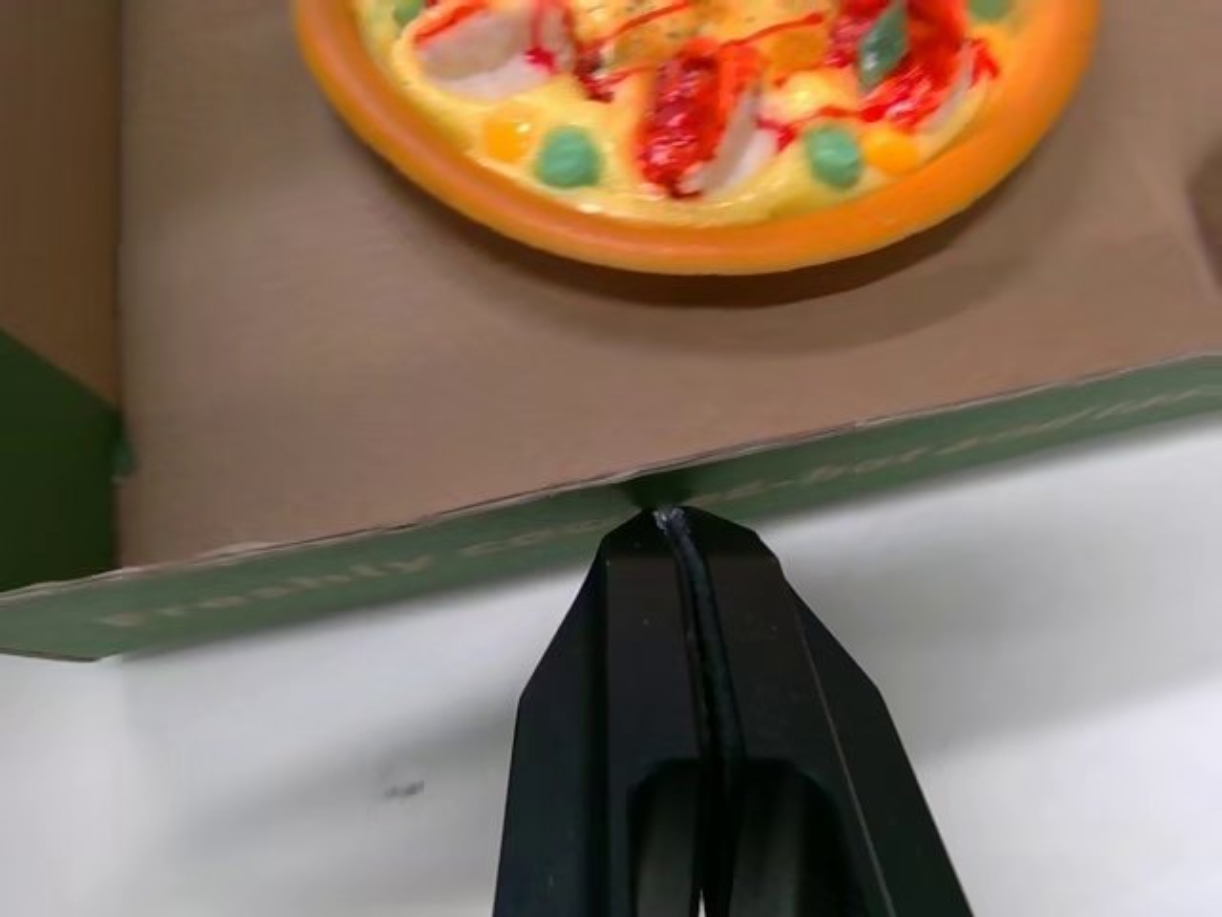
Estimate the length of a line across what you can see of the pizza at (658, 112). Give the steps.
Real size ≈ 10.5 cm
Edges: (424, 112), (978, 112)
Size in the image = 978 - 424 = 554 px
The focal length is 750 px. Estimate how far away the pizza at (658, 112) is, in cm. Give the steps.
Depth = focal length × real size / size in the image = 750 × 10.5 / 554 = 14.2 cm
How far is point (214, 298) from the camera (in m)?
0.150
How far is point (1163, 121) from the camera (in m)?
0.164
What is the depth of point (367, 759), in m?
0.121
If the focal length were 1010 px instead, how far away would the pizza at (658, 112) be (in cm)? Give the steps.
Depth = focal length × real size / size in the image = 1010 × 10.5 / 554 = 19.1 cm
